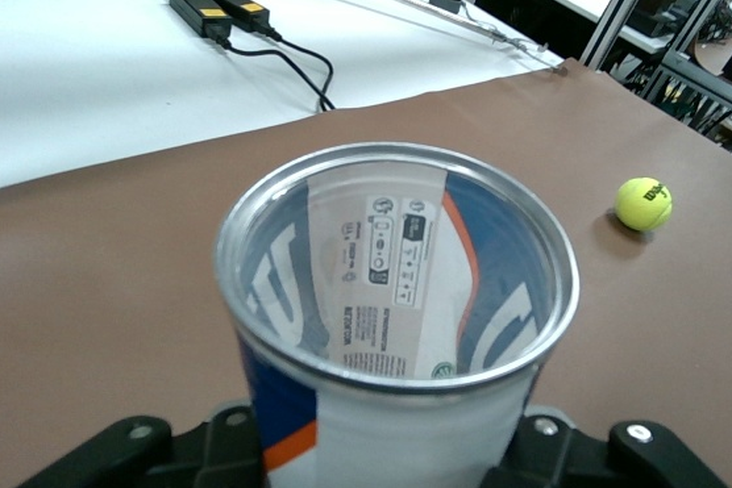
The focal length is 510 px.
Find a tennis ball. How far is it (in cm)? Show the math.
Location: (645, 200)
Edges: (615, 204), (670, 204)
Span in pixels = 670 - 615 = 55 px
Real span ≈ 6.5 cm
Distance = focal length × real span / span in pixels = 510 × 6.5 / 55 = 60.3 cm
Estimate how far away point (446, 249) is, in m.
0.163
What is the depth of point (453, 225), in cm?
16.0
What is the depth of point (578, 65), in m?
1.128
